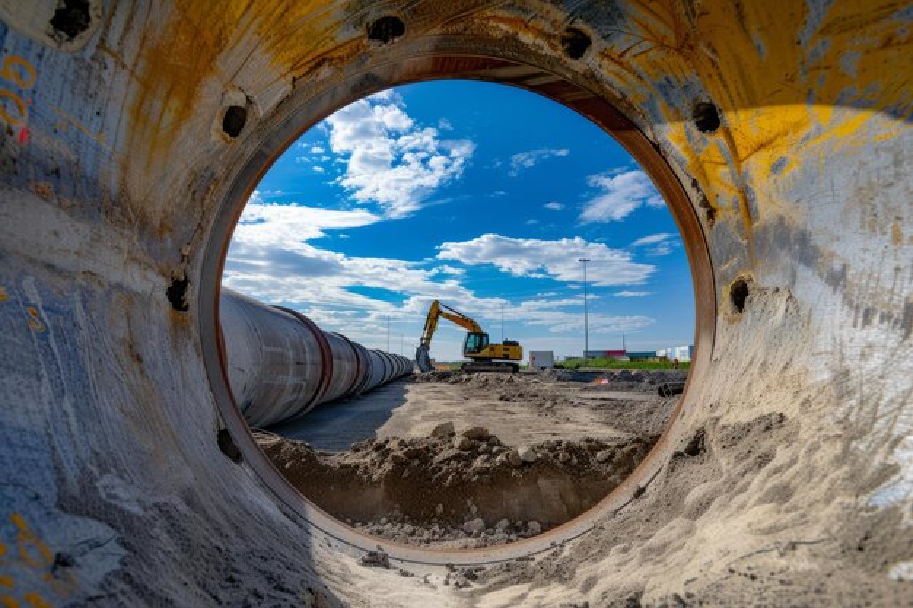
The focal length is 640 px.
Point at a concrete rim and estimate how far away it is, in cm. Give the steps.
Pixel: (438, 72)
Edge pixels: (307, 522), (569, 76)
Apparent size = sqrt((569 - 307)^2 + (522 - 76)^2) = 517 px
Real size: about 155.0 cm
Distance from the camera = focal length * real size / apparent size = 640 * 155.0 / 517 = 191.9 cm
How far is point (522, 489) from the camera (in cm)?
305.2
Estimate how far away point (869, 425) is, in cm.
127.5
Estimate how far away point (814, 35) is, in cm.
152.2
